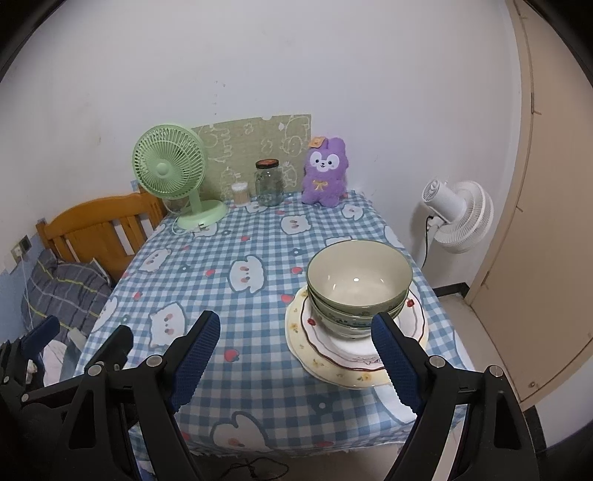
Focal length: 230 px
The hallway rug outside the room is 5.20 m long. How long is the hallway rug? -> 5.20 m
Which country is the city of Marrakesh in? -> Morocco
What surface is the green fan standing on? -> It stands on a table covered with a blue and white checked cloth.
Camera-to-purple plush toy located at <326, 174> range? (Unit: centimetres) Round it. -> 64 cm
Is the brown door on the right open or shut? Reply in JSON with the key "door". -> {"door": "shut"}
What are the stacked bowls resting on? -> A stack of plates
Guess how far the checked tablecloth located at <241, 303> is from the lens. (Unit: centimetres) Round it. -> 40 cm
Is the small swab pot located at <240, 194> set back farther from the camera than the green desk fan located at <169, 170>? -> Yes
